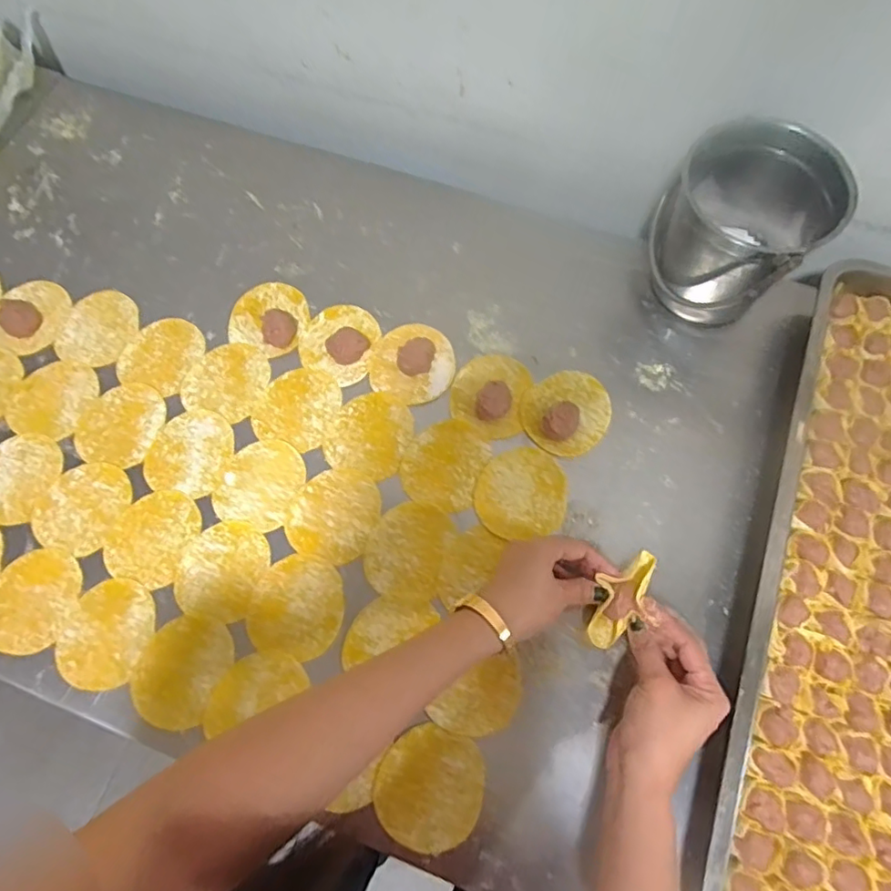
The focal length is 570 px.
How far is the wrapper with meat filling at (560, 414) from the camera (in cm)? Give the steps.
Opposite edges: (519, 413), (612, 413)
Real size ~ 8.6 cm
Size in the image = 612 - 519 = 93 px
Distance from the camera = focal length * real size / size in the image = 570 * 8.6 / 93 = 52.7 cm
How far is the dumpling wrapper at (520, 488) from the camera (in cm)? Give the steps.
Opposite edges: (473, 494), (568, 494)
Real size ~ 8.5 cm
Size in the image = 568 - 473 = 95 px
Distance from the camera = focal length * real size / size in the image = 570 * 8.5 / 95 = 51.0 cm
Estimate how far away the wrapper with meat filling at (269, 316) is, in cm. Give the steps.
Opposite edges: (228, 320), (310, 320)
Real size ~ 8.2 cm
Size in the image = 310 - 228 = 82 px
Distance from the camera = focal length * real size / size in the image = 570 * 8.2 / 82 = 57.0 cm
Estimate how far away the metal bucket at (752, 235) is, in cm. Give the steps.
Opposite edges: (654, 295), (833, 145)
Real size ~ 21.6 cm
Size in the image = sqrt((833 - 654)**2 + (295 - 145)**2) = 234 px
Distance from the camera = focal length * real size / size in the image = 570 * 21.6 / 234 = 52.6 cm
